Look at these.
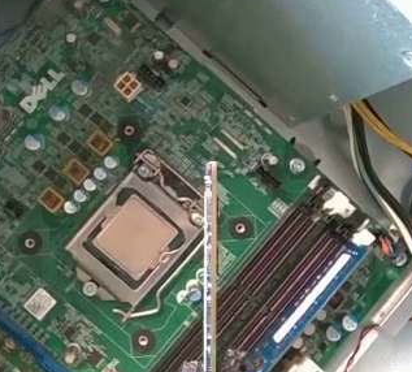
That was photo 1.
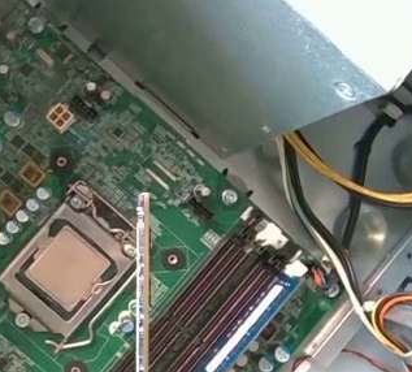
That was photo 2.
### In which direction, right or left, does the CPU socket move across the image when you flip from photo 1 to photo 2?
left

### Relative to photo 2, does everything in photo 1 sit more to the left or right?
right

